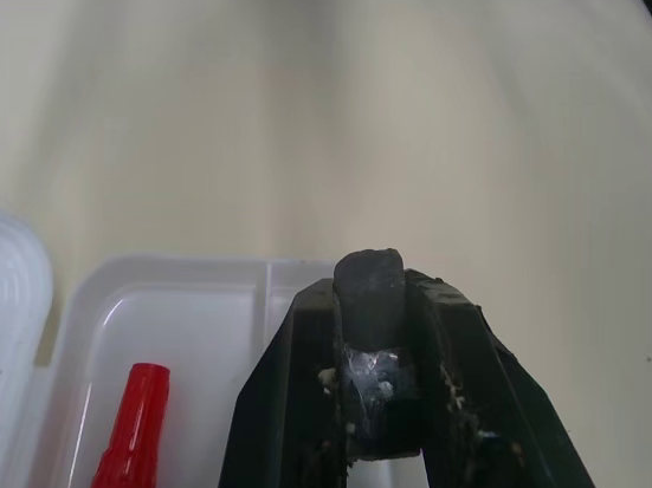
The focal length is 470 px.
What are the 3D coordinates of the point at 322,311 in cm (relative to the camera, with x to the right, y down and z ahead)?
(-0.1, 1.1, 7.9)

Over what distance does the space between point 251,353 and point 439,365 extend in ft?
0.241

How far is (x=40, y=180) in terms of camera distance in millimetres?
150

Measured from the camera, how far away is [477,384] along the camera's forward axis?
0.207ft

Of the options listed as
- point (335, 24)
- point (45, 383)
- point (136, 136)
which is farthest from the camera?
point (335, 24)

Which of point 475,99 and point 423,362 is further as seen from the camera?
point 475,99

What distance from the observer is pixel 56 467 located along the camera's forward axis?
11.0 centimetres

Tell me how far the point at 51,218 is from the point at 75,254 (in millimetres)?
16

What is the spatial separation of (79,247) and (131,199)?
22mm

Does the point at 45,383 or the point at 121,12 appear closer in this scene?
the point at 45,383

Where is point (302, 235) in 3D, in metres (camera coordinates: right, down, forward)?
(-0.008, -0.003, 0.151)

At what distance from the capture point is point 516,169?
0.575 feet

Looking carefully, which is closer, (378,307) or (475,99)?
(378,307)

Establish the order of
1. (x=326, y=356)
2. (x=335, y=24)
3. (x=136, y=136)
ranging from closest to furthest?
(x=326, y=356)
(x=136, y=136)
(x=335, y=24)

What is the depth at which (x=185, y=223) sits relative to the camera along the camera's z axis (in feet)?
0.486

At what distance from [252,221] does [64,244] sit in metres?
0.056

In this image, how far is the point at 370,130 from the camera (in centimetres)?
17.7

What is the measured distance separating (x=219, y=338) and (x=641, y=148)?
182mm

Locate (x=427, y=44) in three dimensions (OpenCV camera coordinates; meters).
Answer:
(0.045, -0.088, 0.206)

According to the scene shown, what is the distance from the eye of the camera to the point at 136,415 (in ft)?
0.363

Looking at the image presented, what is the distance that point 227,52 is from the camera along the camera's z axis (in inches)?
7.47

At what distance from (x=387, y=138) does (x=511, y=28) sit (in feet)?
0.324

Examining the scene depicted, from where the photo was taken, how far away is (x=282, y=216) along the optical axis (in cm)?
15.4
